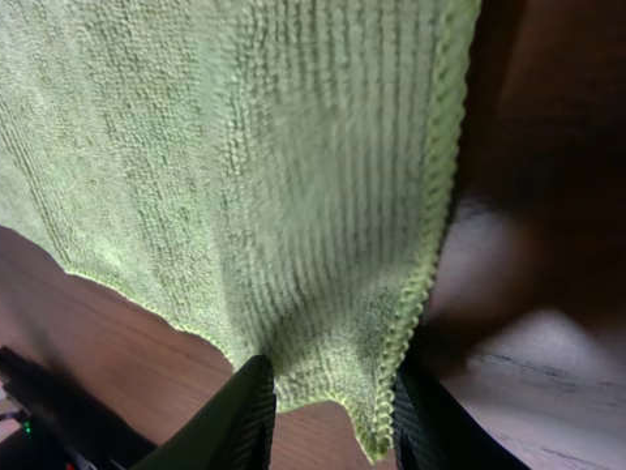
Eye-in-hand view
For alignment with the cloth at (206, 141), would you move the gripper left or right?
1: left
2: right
1
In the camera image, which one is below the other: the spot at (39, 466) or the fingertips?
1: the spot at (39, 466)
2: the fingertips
1
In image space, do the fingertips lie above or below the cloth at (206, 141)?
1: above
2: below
2
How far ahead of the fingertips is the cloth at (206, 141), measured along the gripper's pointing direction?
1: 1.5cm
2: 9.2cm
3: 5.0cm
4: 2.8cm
1
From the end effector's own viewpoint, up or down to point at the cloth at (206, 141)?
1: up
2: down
1
